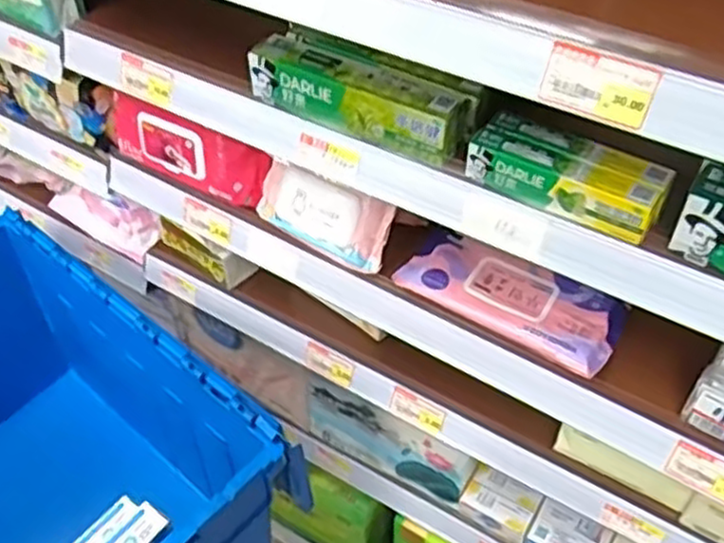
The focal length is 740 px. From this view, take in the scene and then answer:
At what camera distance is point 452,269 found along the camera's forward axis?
75.9 centimetres

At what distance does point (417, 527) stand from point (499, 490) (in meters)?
0.187

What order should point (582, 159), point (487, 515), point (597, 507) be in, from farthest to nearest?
point (487, 515), point (597, 507), point (582, 159)

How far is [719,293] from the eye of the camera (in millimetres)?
535

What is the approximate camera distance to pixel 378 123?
638 millimetres

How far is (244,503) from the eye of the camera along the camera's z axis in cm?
85.2

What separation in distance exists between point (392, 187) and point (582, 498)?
0.437 metres

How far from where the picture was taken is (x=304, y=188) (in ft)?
2.580

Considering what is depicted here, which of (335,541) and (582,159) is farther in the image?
(335,541)

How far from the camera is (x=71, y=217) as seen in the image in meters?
1.183

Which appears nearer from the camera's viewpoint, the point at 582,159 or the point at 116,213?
the point at 582,159

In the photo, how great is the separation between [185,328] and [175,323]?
0.067ft

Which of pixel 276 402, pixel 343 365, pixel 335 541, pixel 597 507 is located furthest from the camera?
pixel 335 541

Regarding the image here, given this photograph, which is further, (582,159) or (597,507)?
(597,507)

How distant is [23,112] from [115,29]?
249 mm

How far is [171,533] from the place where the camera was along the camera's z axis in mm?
799

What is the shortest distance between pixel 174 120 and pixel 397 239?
29.0cm

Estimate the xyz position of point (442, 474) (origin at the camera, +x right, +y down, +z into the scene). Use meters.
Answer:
(0.117, 0.293, 1.071)

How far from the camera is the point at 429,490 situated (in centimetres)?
110.0

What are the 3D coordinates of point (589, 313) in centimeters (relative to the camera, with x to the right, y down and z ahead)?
(22.1, 4.1, 72.0)

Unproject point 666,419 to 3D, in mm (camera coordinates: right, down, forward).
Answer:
(272, 132, 662)

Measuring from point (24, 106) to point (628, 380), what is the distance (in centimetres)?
84.7

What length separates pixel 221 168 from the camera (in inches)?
32.60
